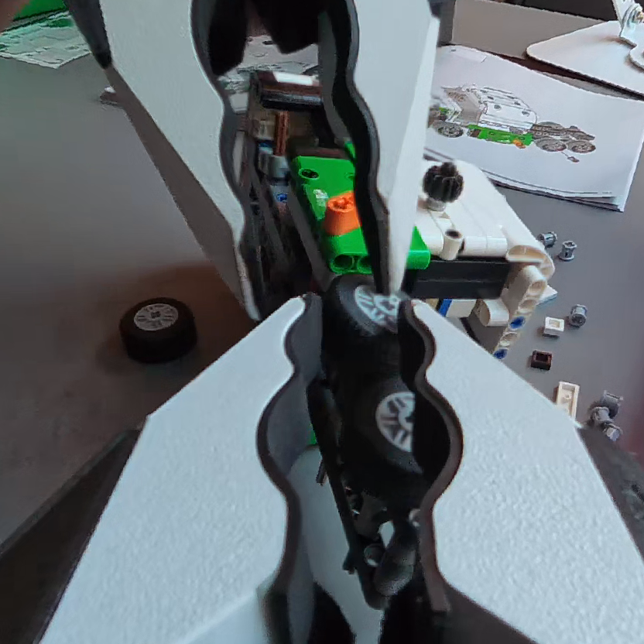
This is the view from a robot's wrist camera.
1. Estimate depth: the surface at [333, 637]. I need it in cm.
~17.2 cm
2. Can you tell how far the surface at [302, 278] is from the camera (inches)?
~7.7 in
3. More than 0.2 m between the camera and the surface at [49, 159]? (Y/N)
Y
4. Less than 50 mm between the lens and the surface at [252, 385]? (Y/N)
N
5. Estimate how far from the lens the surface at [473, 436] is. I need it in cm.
~9.1 cm
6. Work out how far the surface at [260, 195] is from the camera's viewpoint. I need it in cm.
~23.8 cm
